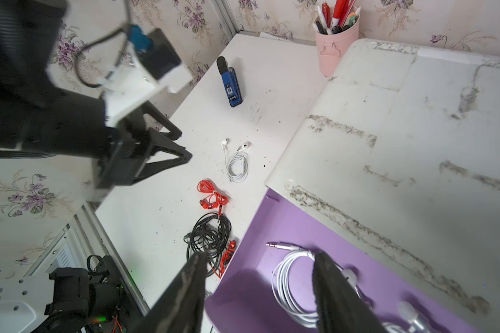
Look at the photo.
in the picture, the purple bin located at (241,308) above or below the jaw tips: below
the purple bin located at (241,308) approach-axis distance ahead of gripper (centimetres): 6.6
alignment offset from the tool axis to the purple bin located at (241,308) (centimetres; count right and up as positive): (-1.6, -16.1)
